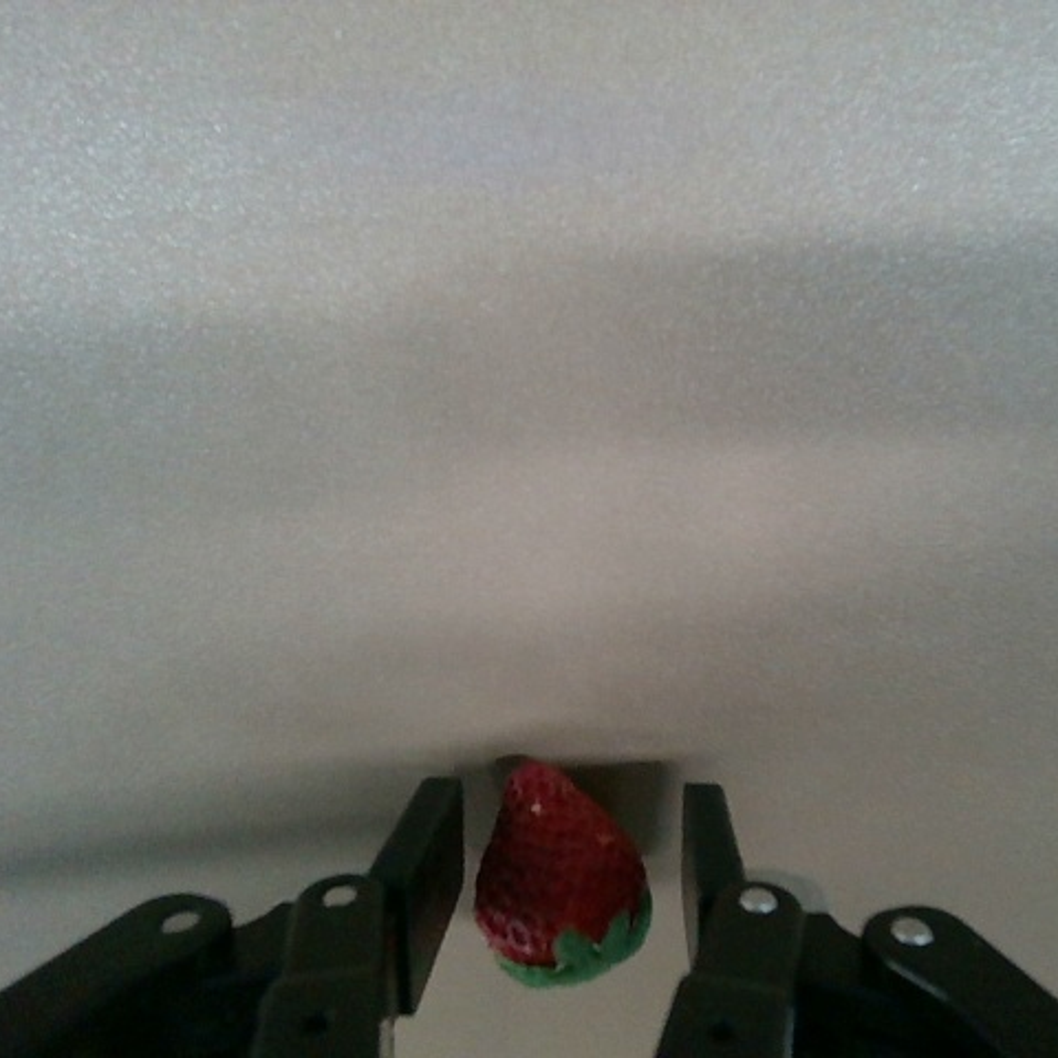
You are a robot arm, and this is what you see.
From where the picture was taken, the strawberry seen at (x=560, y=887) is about 13.6 cm away.
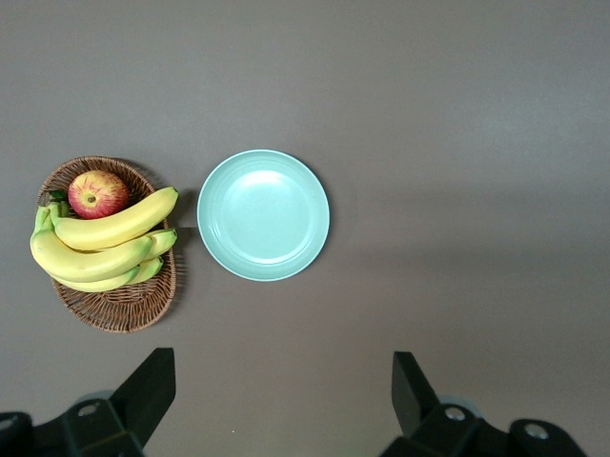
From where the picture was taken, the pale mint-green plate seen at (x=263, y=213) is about 56.8 cm away.
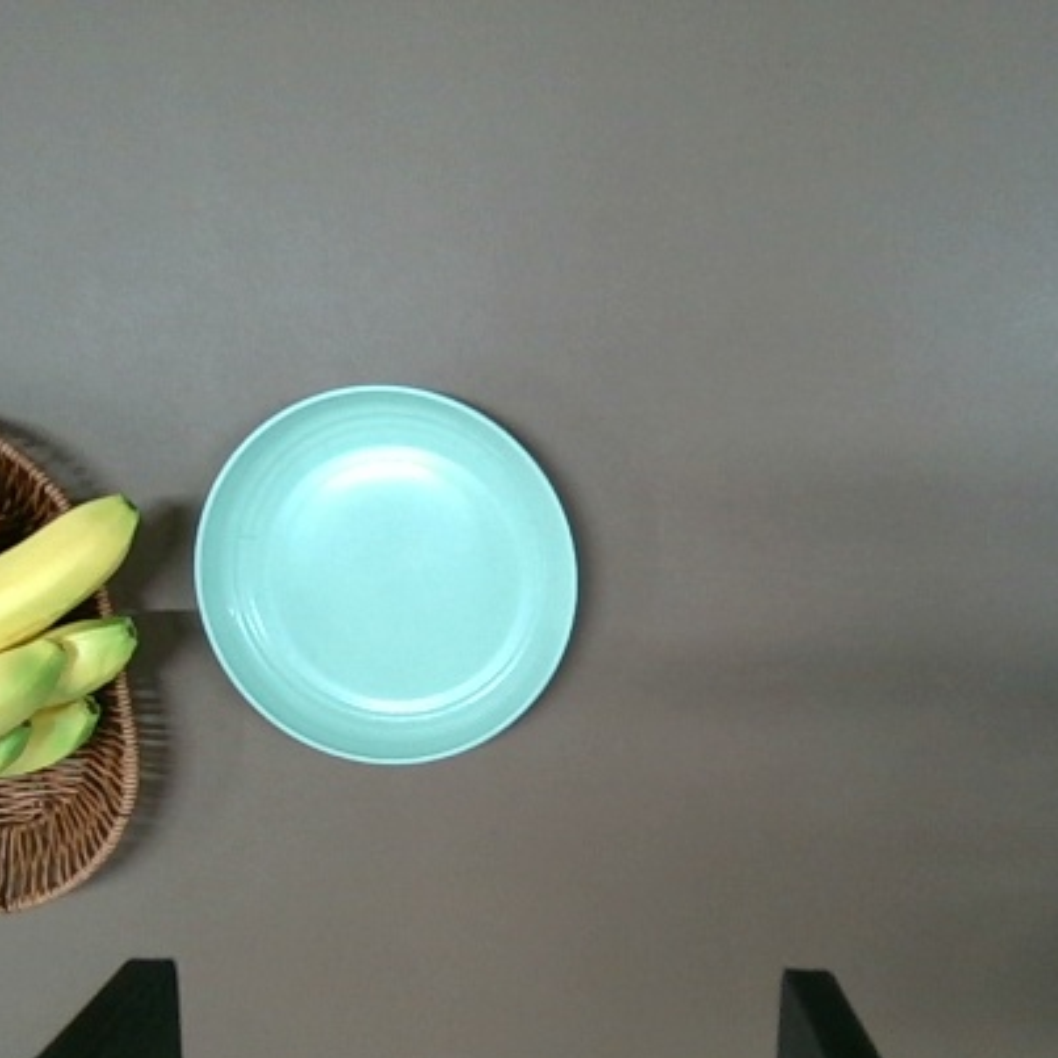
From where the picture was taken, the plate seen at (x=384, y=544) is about 54.0 cm away.
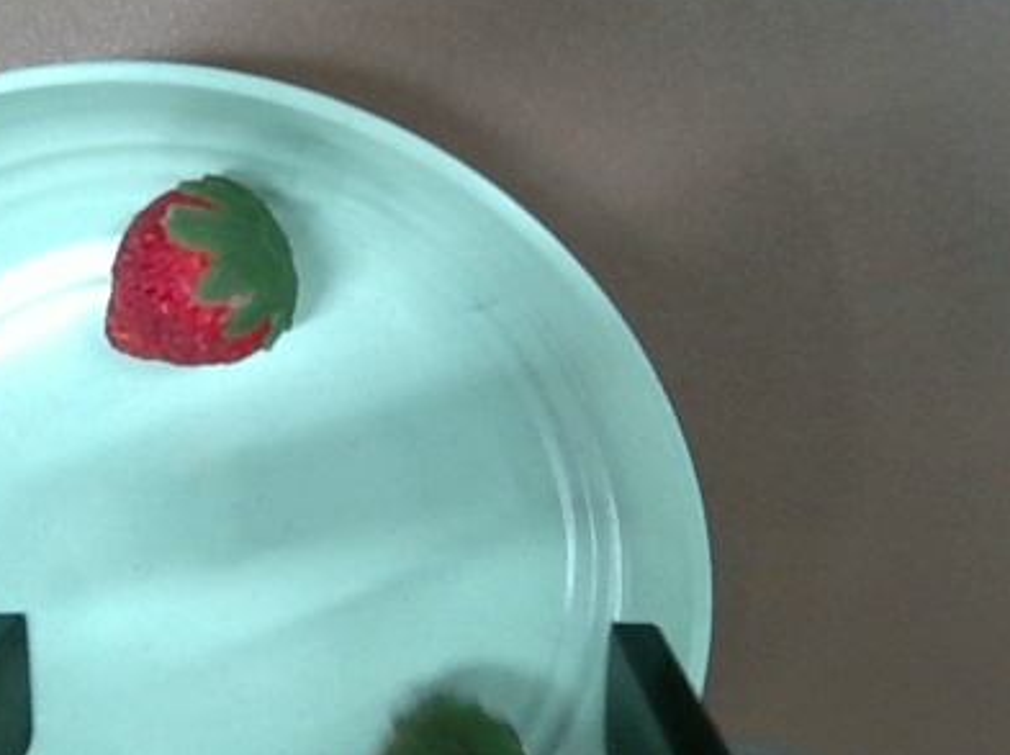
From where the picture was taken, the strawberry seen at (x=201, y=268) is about 15.5 cm away.
